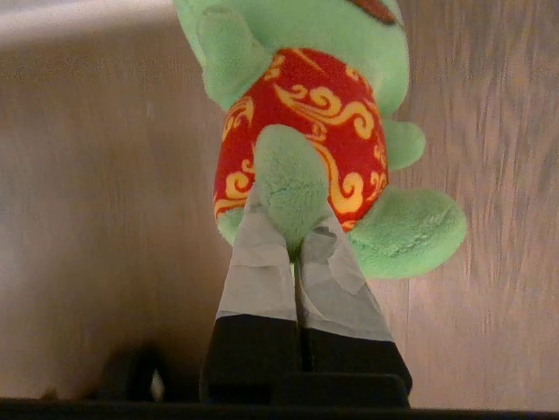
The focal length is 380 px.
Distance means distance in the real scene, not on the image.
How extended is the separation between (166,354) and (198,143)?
1.302ft

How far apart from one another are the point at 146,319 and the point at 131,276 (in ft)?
0.292

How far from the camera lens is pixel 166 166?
539mm

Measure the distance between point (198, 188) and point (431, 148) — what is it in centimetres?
32.5

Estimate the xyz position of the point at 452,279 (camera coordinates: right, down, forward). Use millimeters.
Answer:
(256, 103, 577)

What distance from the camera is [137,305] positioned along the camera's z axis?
0.634 metres

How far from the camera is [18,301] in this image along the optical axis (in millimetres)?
653

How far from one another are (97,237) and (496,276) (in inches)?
24.28

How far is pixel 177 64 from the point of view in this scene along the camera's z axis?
486 mm

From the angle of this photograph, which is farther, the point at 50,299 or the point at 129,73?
the point at 50,299

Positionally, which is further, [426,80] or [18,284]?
[18,284]

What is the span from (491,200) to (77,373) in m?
0.784

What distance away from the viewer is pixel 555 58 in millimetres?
462

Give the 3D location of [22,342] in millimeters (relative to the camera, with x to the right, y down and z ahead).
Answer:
(-504, 260, 689)

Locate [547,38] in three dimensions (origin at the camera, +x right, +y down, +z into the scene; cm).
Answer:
(30.6, -19.7, 45.3)

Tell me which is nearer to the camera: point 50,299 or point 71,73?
point 71,73

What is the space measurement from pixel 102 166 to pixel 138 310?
25.8 centimetres

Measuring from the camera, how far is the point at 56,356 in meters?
0.694

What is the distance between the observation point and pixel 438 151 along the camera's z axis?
0.508 m

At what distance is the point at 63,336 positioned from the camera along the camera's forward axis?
0.674 m

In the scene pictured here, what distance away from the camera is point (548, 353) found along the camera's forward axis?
61.5 cm
